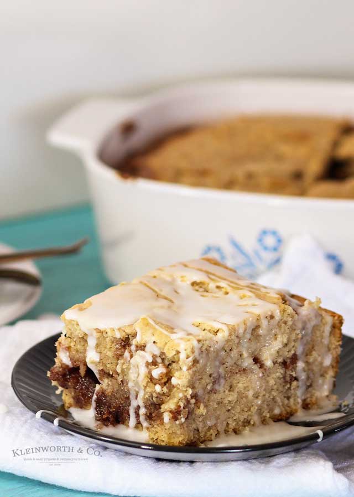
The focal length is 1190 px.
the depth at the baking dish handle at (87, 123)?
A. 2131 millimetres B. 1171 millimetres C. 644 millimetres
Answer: C
